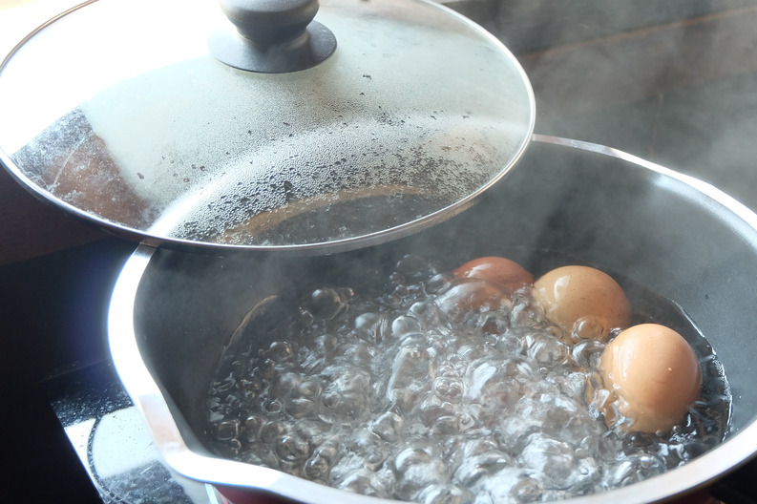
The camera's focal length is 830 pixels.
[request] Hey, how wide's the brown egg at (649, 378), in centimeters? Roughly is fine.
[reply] Roughly 5cm
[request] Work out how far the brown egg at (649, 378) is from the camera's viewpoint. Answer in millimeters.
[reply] Roughly 422mm
